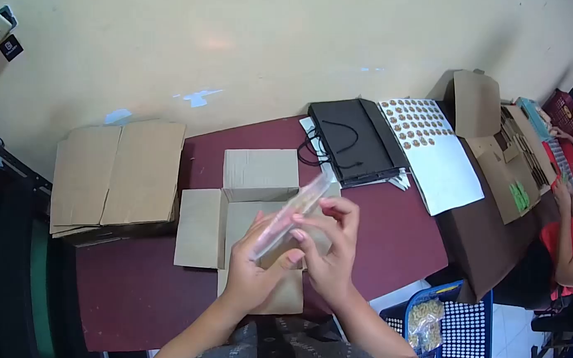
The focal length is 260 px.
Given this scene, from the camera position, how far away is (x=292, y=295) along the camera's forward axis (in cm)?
49.7

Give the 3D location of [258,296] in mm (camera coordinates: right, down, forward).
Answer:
(-32, 139, 280)

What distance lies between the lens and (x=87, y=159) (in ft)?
1.81

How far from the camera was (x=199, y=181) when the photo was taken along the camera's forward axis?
763mm

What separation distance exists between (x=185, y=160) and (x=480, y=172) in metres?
1.14

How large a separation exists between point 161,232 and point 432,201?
0.84 m

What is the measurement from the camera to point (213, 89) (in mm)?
705

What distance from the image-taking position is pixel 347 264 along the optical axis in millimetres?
292

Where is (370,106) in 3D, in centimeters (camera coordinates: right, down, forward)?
(31.4, -27.4, 89.1)

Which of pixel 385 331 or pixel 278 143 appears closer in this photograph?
pixel 385 331

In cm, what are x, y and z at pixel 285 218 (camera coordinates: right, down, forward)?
(-0.1, 4.5, 28.7)

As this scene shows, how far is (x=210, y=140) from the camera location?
0.81 metres

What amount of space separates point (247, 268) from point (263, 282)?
2.5 centimetres

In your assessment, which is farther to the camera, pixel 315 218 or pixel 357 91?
pixel 357 91

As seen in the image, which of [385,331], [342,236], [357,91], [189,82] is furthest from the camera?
[357,91]

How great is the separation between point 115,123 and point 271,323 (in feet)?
2.21

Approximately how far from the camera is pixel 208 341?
287mm

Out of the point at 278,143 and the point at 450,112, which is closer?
the point at 278,143

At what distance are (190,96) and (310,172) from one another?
0.43 m

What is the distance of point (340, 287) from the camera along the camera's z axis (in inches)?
11.71

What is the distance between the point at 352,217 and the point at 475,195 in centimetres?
78.8

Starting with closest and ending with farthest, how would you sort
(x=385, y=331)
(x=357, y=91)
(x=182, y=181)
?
(x=385, y=331)
(x=182, y=181)
(x=357, y=91)

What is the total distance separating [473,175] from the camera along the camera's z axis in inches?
31.93
